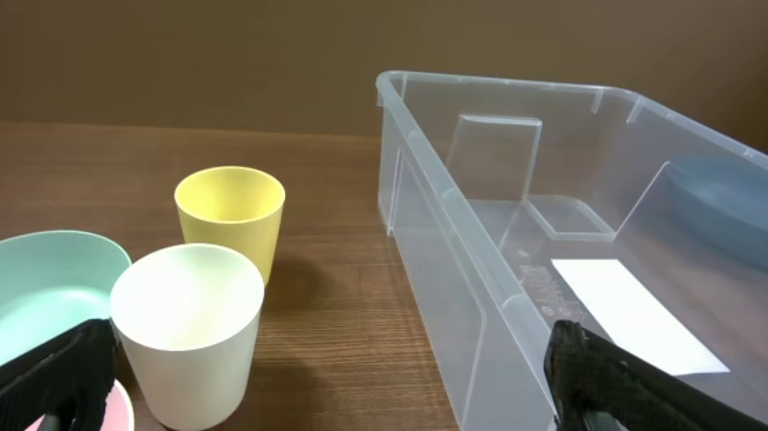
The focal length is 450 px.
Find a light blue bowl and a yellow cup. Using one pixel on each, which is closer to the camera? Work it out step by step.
Light blue bowl: pixel (29, 285), depth ≈ 31.8 cm
Yellow cup: pixel (229, 196), depth ≈ 35.5 cm
Depths: 31.8 < 35.5
Answer: light blue bowl
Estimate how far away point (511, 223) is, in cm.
46.5
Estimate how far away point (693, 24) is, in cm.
59.4
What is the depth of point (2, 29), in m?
0.524
